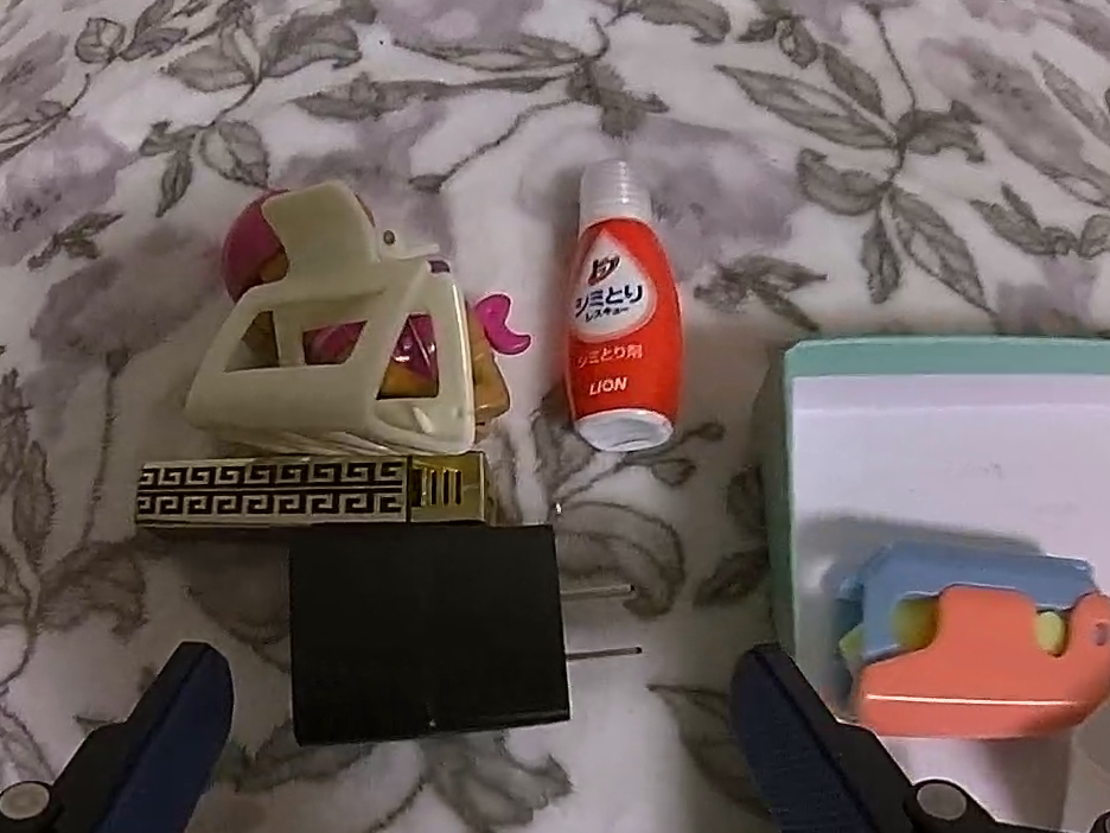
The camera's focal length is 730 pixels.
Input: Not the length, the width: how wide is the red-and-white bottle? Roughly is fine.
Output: Just about 1 inch.
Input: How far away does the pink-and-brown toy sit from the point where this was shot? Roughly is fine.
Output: I'd say 7 inches.
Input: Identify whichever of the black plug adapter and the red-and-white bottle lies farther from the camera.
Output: The red-and-white bottle.
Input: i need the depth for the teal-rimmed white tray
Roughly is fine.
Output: About 5 inches from the camera.
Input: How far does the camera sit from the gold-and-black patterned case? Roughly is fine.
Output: The depth is 6 inches.
